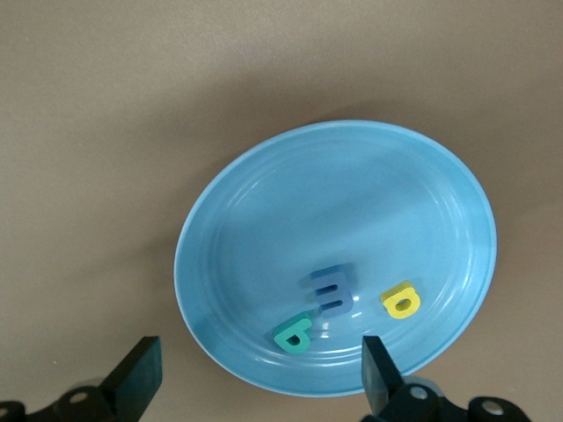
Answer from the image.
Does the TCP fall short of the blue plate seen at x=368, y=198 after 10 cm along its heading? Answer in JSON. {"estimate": false}
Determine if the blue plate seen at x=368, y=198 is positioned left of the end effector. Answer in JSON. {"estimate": false}
